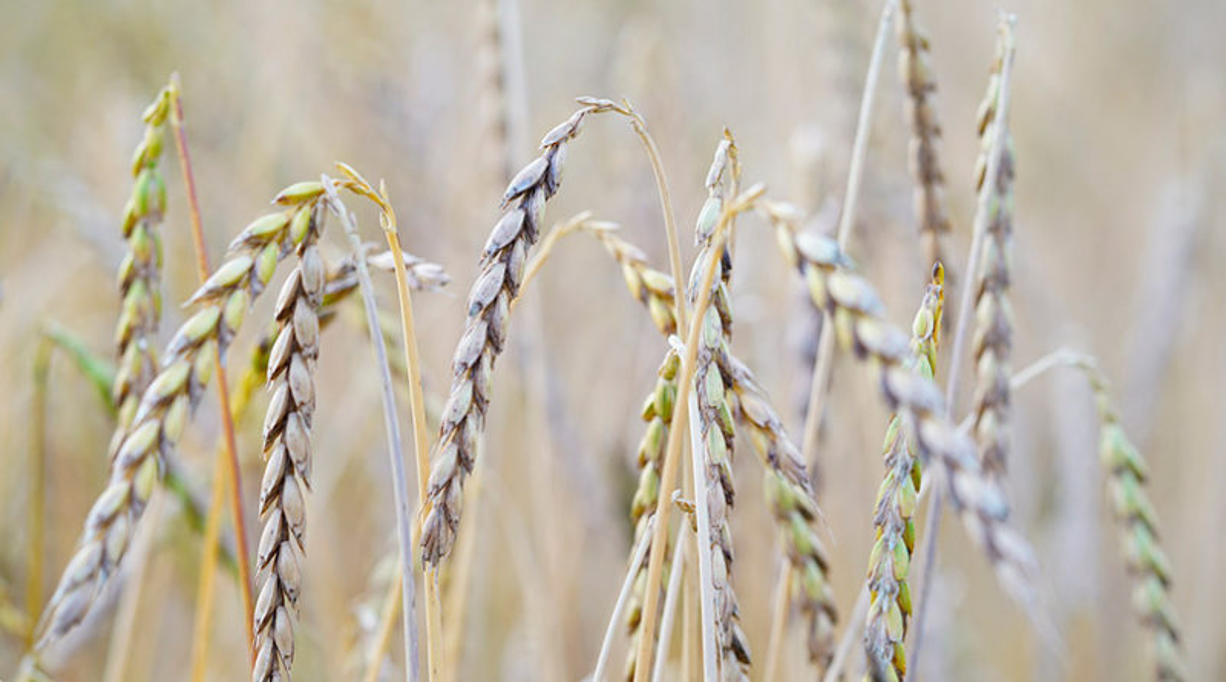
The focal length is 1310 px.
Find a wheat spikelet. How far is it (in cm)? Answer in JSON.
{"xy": [716, 423], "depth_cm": 29.9}
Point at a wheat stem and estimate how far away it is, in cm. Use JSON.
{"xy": [826, 322], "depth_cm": 38.9}
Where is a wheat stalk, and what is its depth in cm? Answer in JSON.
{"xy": [967, 290], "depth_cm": 36.4}
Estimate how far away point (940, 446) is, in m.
0.23
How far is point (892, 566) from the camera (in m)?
0.31
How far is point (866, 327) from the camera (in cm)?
24.9
